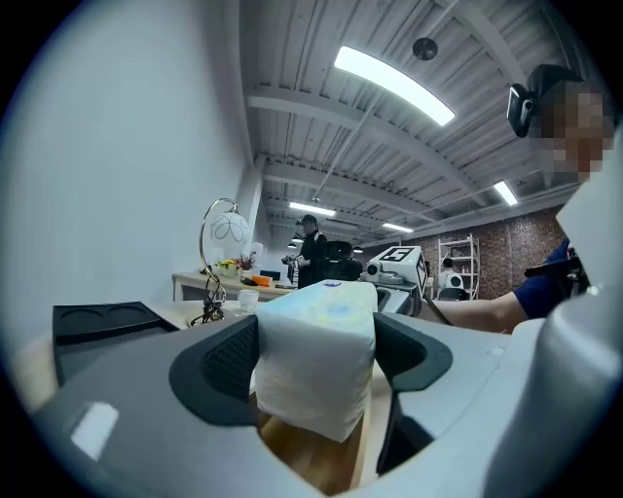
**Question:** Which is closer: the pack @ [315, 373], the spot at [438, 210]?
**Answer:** The closer one is the pack @ [315, 373].

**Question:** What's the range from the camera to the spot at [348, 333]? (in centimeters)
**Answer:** Its depth is about 6.4 centimeters.

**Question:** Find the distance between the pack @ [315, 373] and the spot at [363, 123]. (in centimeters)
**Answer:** Around 213.4 centimeters, point to point.

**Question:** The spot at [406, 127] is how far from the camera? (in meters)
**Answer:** The spot at [406, 127] sits about 1.499 meters away.

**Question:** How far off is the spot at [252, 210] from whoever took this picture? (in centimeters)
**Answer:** Maybe 235.3 centimeters.

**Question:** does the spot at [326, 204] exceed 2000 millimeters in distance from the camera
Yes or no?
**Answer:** yes

